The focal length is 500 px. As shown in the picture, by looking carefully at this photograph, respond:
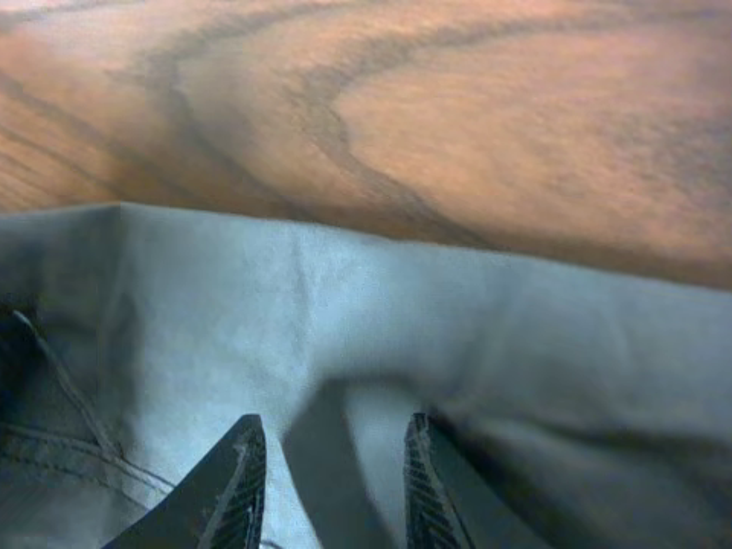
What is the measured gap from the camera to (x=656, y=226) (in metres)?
0.111

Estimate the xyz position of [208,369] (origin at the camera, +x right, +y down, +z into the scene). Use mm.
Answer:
(-48, 29, 147)

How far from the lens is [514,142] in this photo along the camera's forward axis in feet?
0.426

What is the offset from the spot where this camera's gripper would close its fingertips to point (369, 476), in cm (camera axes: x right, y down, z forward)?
(0.7, 1.5, 2.6)

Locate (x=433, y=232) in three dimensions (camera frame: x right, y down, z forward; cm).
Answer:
(1.8, -1.1, 13.1)

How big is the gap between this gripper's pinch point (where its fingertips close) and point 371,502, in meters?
0.032

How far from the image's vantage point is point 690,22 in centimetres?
12.2

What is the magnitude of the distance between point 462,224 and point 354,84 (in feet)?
0.207

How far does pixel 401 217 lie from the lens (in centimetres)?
13.6

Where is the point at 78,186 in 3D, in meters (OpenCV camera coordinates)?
(-0.122, -0.037, 0.202)

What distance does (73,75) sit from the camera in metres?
0.232

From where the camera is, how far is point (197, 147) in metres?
0.179

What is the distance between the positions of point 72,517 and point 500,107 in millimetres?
179

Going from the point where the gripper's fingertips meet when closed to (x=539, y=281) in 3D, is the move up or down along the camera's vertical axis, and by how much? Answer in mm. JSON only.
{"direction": "up", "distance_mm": 33}

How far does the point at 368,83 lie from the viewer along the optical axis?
0.511 feet

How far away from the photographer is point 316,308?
0.136 metres

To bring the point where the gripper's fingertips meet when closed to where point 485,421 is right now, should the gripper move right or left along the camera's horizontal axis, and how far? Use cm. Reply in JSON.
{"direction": "right", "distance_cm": 3.3}

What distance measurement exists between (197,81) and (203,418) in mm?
130

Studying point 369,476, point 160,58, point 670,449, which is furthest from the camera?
point 160,58

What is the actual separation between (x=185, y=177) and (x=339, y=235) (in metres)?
0.073

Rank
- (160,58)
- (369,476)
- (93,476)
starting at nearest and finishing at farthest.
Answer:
(369,476)
(93,476)
(160,58)

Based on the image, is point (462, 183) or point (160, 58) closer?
point (462, 183)

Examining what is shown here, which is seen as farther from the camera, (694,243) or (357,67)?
(357,67)

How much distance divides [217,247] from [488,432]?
0.097 metres

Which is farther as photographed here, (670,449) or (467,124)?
(467,124)

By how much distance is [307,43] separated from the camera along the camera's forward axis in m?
0.173

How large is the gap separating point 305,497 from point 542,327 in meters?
0.072
